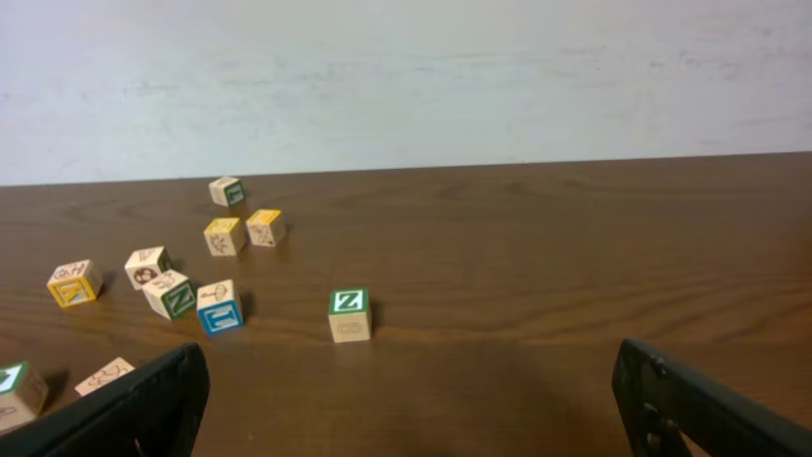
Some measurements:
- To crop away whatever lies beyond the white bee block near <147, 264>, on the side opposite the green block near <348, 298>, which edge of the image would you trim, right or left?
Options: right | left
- left
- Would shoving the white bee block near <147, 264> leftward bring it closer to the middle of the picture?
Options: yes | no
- no
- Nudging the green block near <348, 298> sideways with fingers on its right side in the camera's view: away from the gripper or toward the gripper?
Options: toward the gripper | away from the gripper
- away from the gripper
